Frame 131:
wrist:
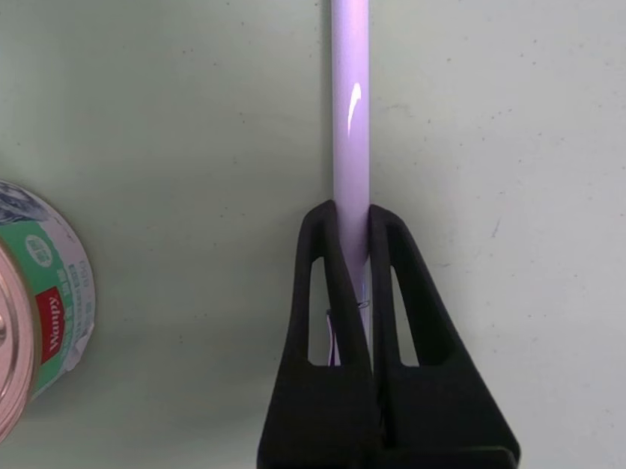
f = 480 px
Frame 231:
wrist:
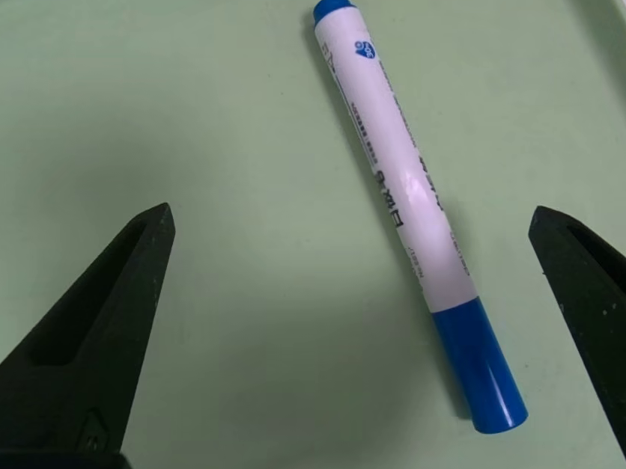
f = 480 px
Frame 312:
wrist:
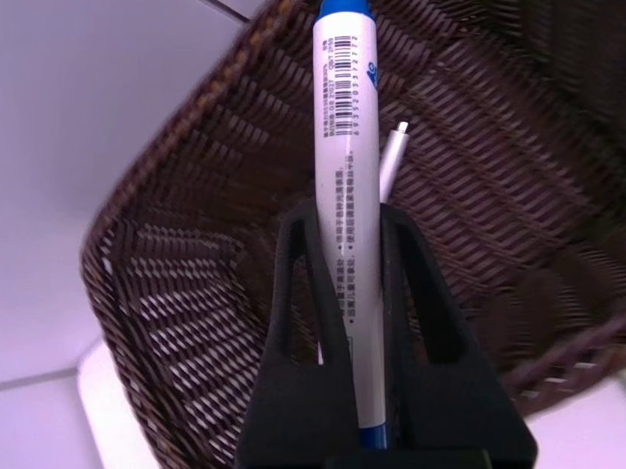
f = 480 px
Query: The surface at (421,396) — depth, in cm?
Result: 7.7 cm
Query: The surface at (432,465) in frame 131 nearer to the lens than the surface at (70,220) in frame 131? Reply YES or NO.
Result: YES
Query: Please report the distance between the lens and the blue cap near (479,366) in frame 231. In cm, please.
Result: 14.1 cm
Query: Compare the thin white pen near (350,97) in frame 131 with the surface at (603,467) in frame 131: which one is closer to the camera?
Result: The thin white pen near (350,97) in frame 131
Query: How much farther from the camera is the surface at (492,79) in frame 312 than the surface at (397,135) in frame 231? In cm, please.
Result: 10.3 cm
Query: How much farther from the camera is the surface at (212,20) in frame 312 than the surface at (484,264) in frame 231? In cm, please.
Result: 5.9 cm
